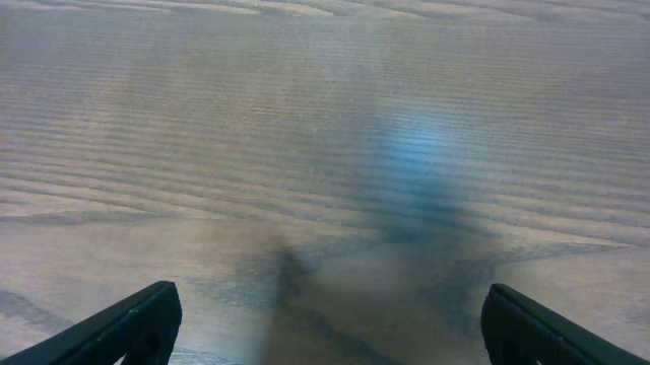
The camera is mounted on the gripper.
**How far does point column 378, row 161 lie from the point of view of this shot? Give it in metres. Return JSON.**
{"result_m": 0.203}

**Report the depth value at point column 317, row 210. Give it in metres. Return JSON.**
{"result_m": 0.190}

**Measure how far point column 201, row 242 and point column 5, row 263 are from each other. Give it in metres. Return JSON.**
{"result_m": 0.110}

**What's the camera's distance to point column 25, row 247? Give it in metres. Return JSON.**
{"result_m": 0.185}

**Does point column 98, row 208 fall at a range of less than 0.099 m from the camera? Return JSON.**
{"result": false}

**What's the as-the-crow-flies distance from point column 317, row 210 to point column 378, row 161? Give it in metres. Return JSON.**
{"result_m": 0.049}

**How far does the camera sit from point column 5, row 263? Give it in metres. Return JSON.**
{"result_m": 0.182}

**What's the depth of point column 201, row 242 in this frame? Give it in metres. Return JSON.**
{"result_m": 0.183}

